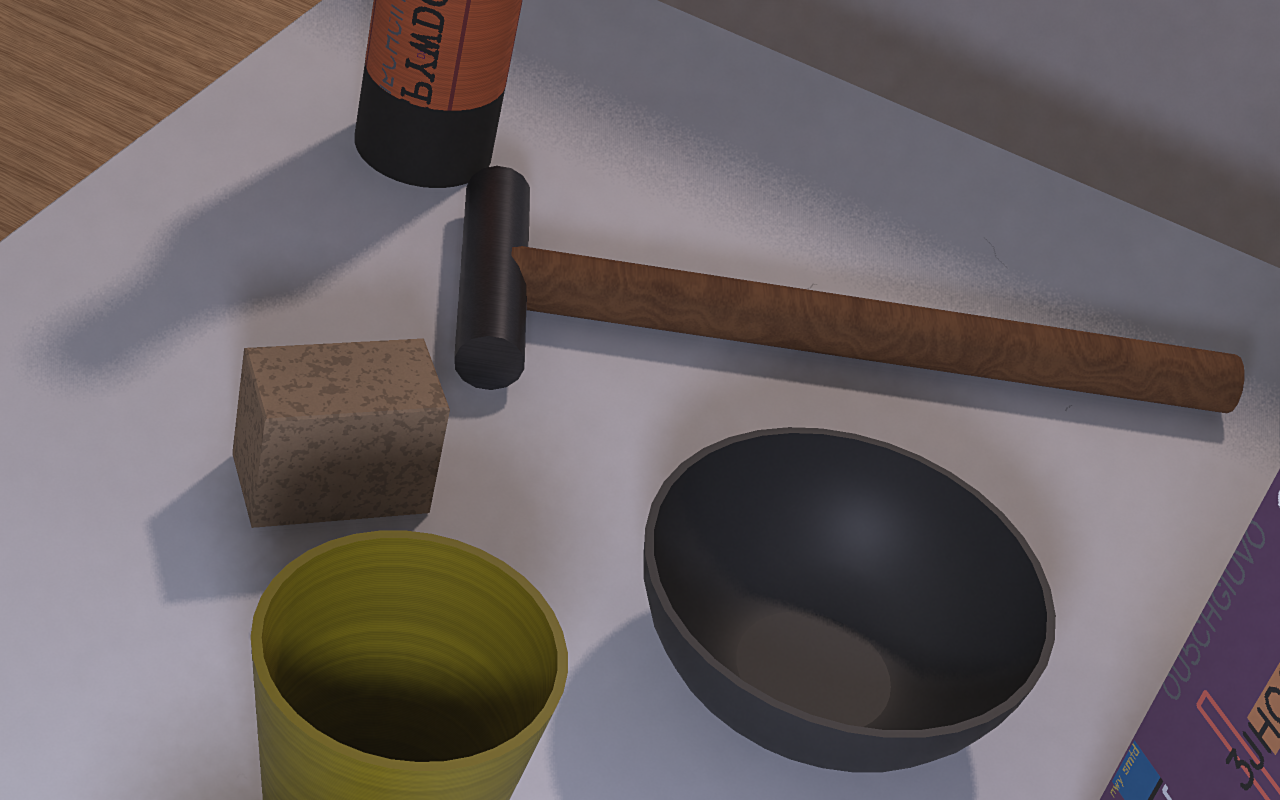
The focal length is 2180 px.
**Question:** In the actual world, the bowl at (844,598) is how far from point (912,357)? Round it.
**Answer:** Approx. 6 inches

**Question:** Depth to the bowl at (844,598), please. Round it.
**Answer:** Approx. 31 inches

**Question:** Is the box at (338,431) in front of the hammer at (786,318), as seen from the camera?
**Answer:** Yes

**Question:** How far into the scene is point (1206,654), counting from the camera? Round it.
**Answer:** Approx. 24 inches

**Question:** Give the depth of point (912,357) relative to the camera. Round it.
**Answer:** Approx. 35 inches

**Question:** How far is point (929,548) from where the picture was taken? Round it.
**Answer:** Approx. 31 inches

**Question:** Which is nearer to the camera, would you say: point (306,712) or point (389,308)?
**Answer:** Point (306,712)

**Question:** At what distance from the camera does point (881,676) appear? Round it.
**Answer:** Approx. 30 inches

